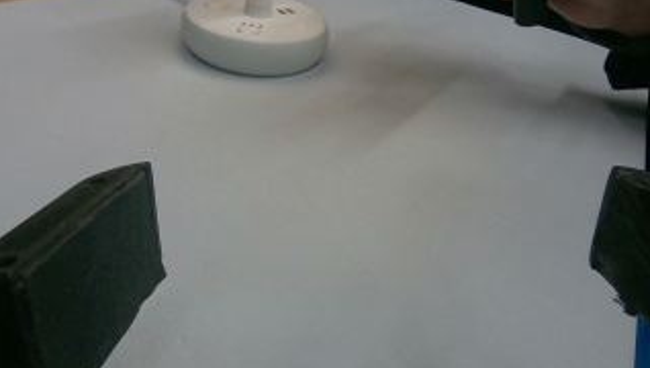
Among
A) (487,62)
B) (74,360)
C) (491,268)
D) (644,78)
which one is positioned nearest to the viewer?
(74,360)

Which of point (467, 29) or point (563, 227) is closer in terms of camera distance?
point (563, 227)

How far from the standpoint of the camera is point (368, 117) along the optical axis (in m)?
0.311

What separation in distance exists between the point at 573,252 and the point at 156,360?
0.674 feet

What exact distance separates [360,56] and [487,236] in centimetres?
22.1

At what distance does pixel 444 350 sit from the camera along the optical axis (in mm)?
178

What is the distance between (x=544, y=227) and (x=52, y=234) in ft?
0.793

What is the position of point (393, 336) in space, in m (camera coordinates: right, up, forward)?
(0.027, -0.061, 0.180)

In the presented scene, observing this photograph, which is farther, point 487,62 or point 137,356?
point 487,62

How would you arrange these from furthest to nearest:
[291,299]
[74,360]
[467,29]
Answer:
1. [467,29]
2. [291,299]
3. [74,360]

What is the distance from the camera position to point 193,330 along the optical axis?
0.170m

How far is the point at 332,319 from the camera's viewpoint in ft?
0.597

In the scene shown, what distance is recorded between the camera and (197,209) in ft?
0.719

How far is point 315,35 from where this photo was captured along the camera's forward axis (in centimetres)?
34.1

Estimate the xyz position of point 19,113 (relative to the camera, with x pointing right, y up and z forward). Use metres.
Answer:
(-0.178, 0.041, 0.259)

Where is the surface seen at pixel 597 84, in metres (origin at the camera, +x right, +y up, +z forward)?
(0.266, 0.096, 0.420)

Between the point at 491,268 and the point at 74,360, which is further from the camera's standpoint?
the point at 491,268

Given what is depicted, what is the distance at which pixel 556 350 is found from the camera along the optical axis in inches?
7.28

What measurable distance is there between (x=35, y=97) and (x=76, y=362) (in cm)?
26.2

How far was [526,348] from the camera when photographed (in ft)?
0.602

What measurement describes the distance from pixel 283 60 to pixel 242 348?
223 millimetres

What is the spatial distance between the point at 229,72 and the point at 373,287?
0.210m

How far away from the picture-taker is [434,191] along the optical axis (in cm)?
25.7
